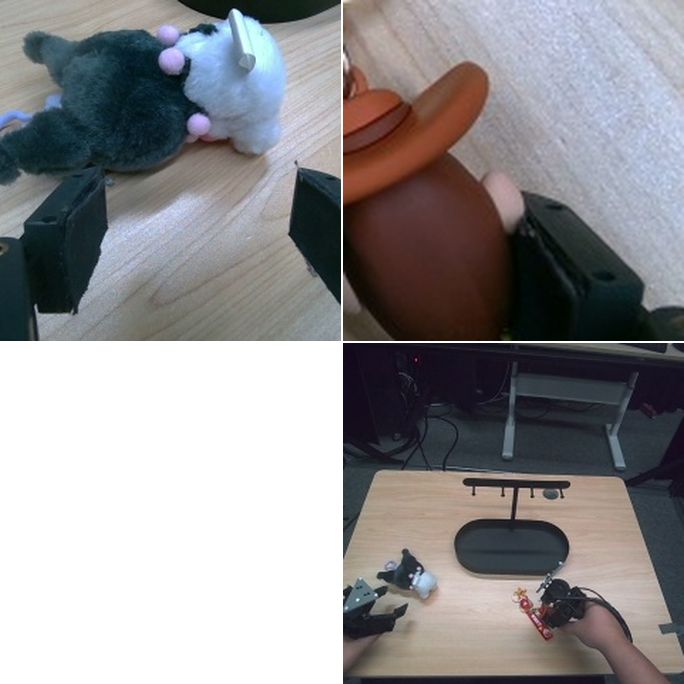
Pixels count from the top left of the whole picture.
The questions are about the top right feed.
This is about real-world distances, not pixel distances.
Can you estimate how far the spot at pixel column 478, row 125 is from the spot at pixel column 468, row 44?
Answer:
approx. 1.6cm
depth from camera for the spot at pixel column 400, row 47
Answer:
approx. 10.7cm
What's the depth to the spot at pixel column 537, row 148?
Answer:
approx. 11.3cm
The spot at pixel column 372, row 62 from the spot at pixel column 631, row 166, distance?
Answer:
approx. 5.5cm
what is distance of the spot at pixel column 552, row 49 to the camera
Answer:
approx. 11.4cm
quick q: the spot at pixel column 468, row 44 under 20cm from the cam?
Answer:
yes
